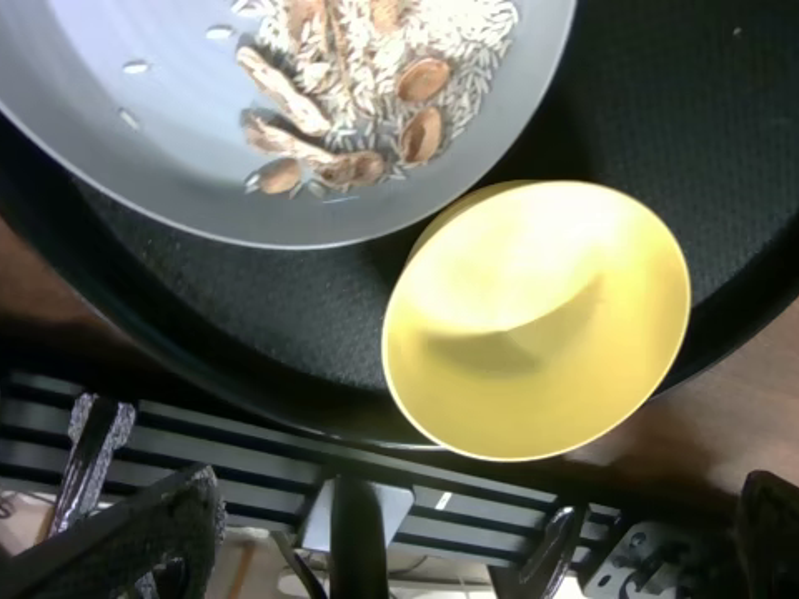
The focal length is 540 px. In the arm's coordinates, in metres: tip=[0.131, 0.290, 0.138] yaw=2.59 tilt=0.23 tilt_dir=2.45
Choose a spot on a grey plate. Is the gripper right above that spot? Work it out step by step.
Grey plate: at (45, 50)
Spot straight below the gripper: (408, 267)
Offset right in the image ≈ -0.105 m
Offset up in the image ≈ 0.068 m
Image right, in the arm's axes = (cos(yaw), sin(yaw)) = (cos(2.59), sin(2.59)) = (-0.852, 0.524)
Image up, in the arm's axes = (-sin(yaw), cos(yaw)) = (-0.524, -0.852)
Move = offset right × image right + offset up × image up = -0.105 × (-0.852, 0.524) + 0.068 × (-0.524, -0.852) = (0.054, -0.113) m
Target = tip + move = (0.131, 0.290) + (0.054, -0.113) = (0.185, 0.177) m
Length of the move = √(0.054² + (-0.113)²) = 0.125 m
Lined up (within 0.02 m)? 0.125 ≥ 0.02, so no
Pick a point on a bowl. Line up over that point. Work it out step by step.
Bowl: at (541, 300)
Spot straight below the gripper: (408, 267)
Offset right in the image ≈ 0.064 m
Offset up in the image ≈ -0.039 m
Image right, in the arm's axes = (cos(yaw), sin(yaw)) = (cos(2.59), sin(2.59)) = (-0.852, 0.524)
Image up, in the arm's axes = (-sin(yaw), cos(yaw)) = (-0.524, -0.852)
Move = offset right × image right + offset up × image up = 0.064 × (-0.852, 0.524) + (-0.039) × (-0.524, -0.852) = (-0.034, 0.067) m
Target = tip + move = (0.131, 0.290) + (-0.034, 0.067) = (0.097, 0.357) m
Length of the move = √((-0.034)² + 0.067²) = 0.075 m
Lined up to begin with (within 0.02 m)? 0.075 ≥ 0.02, so no
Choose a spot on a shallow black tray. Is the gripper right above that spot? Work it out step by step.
Shallow black tray: at (734, 107)
Spot straight below the gripper: (408, 267)
Offset right in the image ≈ 0.147 m
Offset up in the image ≈ 0.045 m
Image right, in the arm's axes = (cos(yaw), sin(yaw)) = (cos(2.59), sin(2.59)) = (-0.852, 0.524)
Image up, in the arm's axes = (-sin(yaw), cos(yaw)) = (-0.524, -0.852)
Move = offset right × image right + offset up × image up = 0.147 × (-0.852, 0.524) + 0.045 × (-0.524, -0.852) = (-0.149, 0.039) m
Target = tip + move = (0.131, 0.290) + (-0.149, 0.039) = (-0.018, 0.329) m
Length of the move = √((-0.149)² + 0.039²) = 0.154 m
Lined up (within 0.02 m)? 0.154 ≥ 0.02, so no
